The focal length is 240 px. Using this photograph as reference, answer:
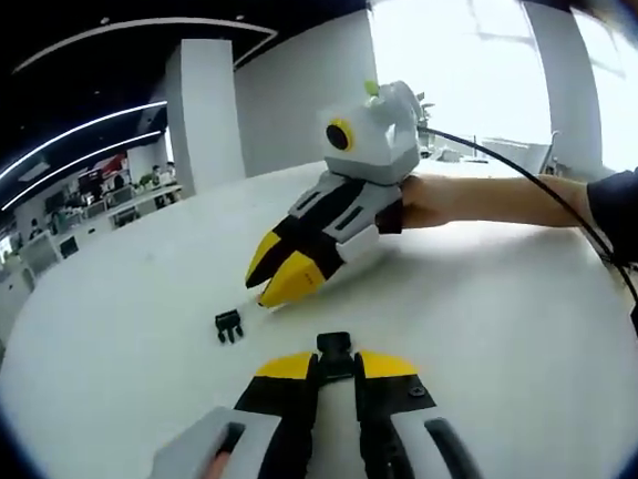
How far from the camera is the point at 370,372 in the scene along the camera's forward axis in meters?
0.084

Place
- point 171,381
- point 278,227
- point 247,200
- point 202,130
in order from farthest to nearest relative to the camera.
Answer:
point 202,130 → point 247,200 → point 278,227 → point 171,381

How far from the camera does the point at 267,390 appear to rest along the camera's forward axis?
2.84 inches

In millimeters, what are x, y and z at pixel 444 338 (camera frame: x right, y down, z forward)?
(77, 61, 121)

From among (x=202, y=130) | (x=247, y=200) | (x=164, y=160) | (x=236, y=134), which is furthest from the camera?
(x=164, y=160)

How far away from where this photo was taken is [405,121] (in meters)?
0.158

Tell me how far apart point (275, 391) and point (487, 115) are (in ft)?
8.152

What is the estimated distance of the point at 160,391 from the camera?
99mm

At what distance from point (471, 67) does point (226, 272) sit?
8.319 ft

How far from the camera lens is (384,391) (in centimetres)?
6.9

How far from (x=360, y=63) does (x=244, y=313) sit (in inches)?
106.93

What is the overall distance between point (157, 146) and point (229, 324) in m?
5.484

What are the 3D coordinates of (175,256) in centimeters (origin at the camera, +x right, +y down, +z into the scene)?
(-20.7, 2.3, 29.3)

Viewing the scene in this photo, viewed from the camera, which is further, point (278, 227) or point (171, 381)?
point (278, 227)

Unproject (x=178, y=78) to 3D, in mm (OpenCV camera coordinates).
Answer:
(-1680, -1911, 1918)

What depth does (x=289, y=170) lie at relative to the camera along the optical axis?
3.444 ft

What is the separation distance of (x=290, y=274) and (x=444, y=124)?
2401mm

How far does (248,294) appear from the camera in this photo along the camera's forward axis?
0.639 feet

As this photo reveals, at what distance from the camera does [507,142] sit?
1.511m

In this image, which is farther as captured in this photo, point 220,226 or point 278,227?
point 220,226

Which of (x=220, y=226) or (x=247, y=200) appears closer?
(x=220, y=226)

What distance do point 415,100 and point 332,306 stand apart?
175mm

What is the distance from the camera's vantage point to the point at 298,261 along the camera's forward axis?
0.162 metres
